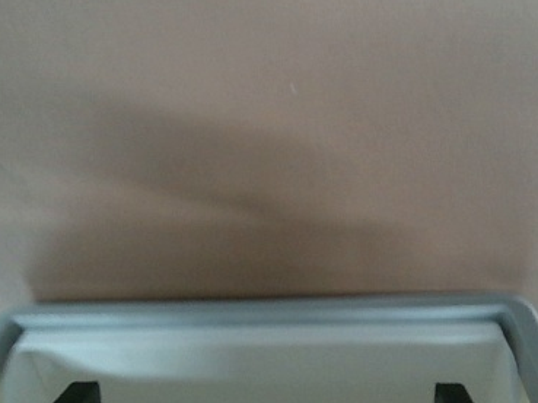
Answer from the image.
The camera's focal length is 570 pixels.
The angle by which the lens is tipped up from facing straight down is 31 deg.
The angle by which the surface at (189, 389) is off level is 4 deg.
